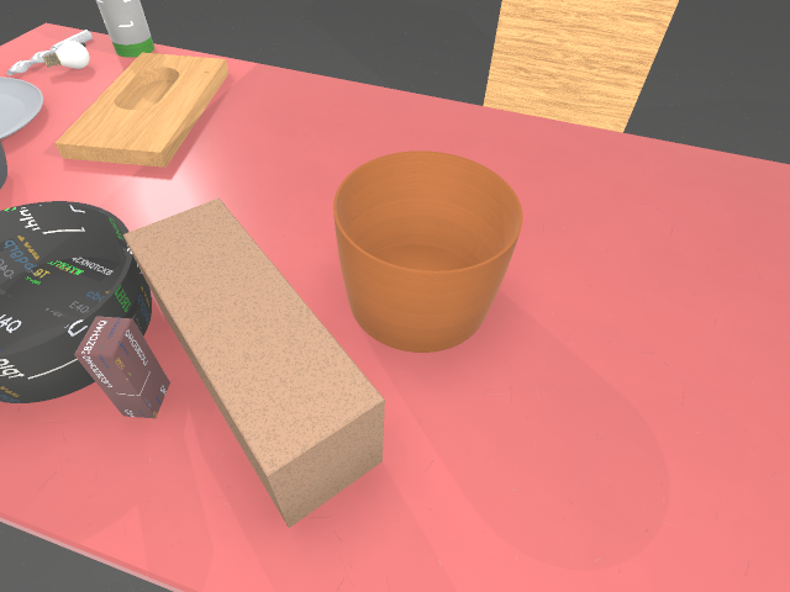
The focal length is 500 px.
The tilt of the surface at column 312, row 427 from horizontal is 0 degrees.
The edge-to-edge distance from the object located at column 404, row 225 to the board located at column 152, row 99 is 9 inches.
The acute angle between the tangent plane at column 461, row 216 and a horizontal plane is 85 degrees.
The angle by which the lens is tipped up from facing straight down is 41 degrees.
